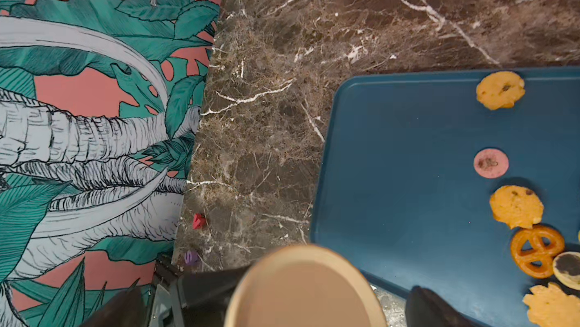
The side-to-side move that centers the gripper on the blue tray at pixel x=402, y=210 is 17 cm right.
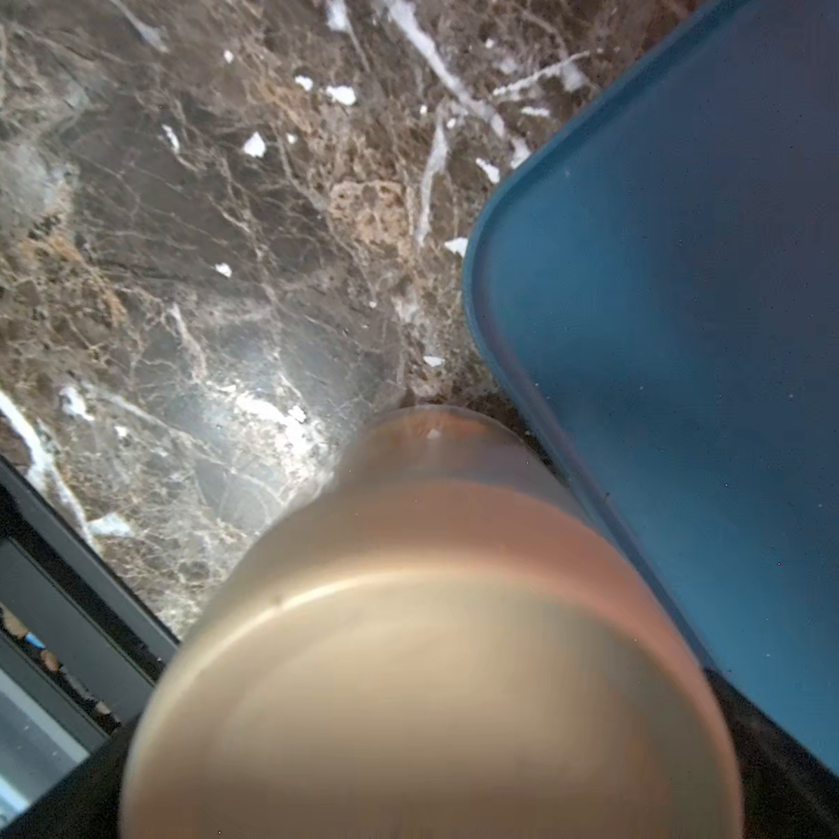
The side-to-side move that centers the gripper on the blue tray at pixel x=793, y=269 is 11 cm right.
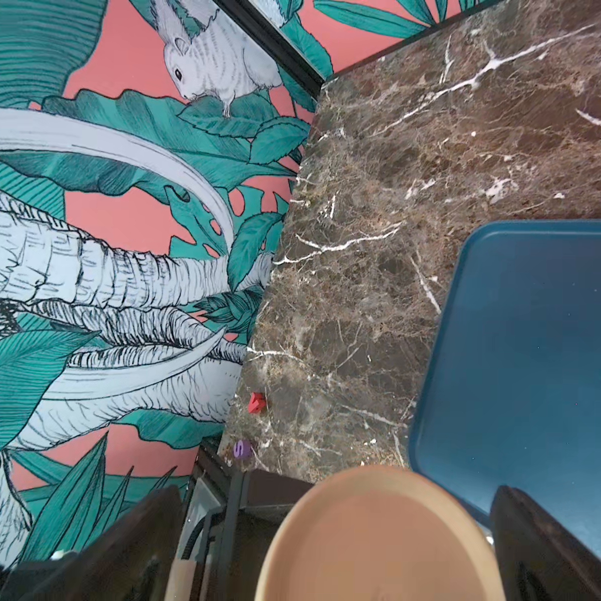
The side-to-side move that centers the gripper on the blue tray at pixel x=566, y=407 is 20 cm right.
